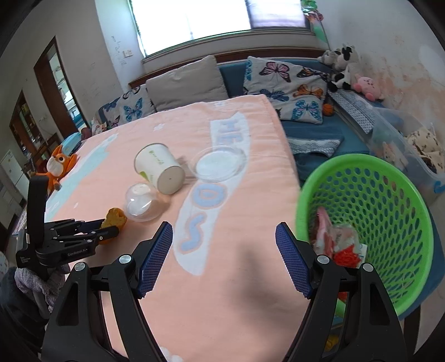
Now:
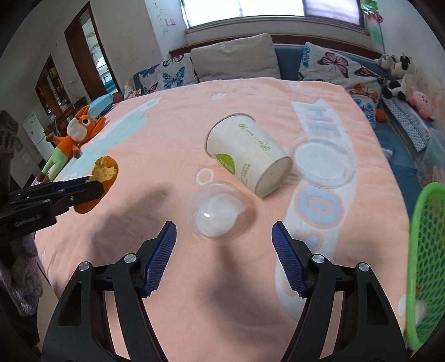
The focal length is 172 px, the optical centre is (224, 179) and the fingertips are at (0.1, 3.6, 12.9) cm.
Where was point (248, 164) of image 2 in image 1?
[152, 175]
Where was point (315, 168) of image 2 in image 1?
[209, 170]
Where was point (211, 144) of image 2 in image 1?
[137, 166]
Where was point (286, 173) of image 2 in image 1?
[183, 177]
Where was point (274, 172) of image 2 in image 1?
[172, 177]
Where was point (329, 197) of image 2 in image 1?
[216, 187]
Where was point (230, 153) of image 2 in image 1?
[144, 170]
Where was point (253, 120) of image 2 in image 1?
[163, 146]
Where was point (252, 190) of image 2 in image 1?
[158, 190]
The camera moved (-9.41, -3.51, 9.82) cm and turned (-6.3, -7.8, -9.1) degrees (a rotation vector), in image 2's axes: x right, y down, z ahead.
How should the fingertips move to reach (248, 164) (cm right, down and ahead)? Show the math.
Match in image 1: (152, 175)
Lens distortion: too large to triangulate
Estimated depth ~ 15.8 cm
Right of the camera = (x - centre x) * depth / focal length = (248 - 224) * 15.8 / 172 = 2.2 cm
Down from the camera = (y - centre y) * depth / focal length = (164 - 179) * 15.8 / 172 = -1.4 cm
From the fingertips = (right, down, depth) - fingertips = (2.2, -1.4, 15.8) - (0.1, 3.6, 12.9) = (2.1, -5.0, 2.9) cm
If I closed now, would that point be between the fingertips? no
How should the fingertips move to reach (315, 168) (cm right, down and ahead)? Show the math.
Match in image 1: (209, 170)
Lens distortion: too large to triangulate
Estimated depth ~ 19.7 cm
Right of the camera ~ 11.6 cm
Down from the camera ~ -1.4 cm
From the fingertips = (right, down, depth) - fingertips = (11.6, -1.4, 19.7) - (0.1, 3.6, 12.9) = (11.5, -5.0, 6.8) cm
If I closed now, would that point be between the fingertips? no
